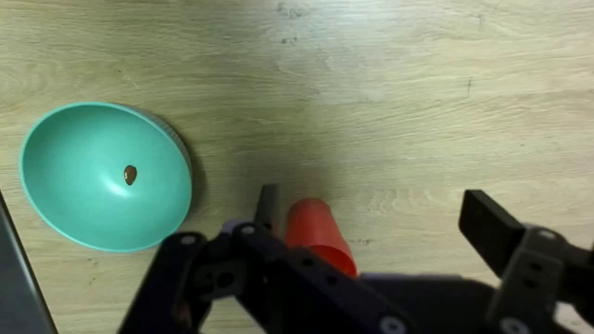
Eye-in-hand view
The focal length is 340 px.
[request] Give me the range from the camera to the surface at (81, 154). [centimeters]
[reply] 35.4 cm
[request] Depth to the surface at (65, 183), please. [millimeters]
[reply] 347 mm
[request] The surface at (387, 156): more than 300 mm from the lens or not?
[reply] yep
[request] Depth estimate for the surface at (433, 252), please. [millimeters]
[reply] 443 mm
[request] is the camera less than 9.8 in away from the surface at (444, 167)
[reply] nope
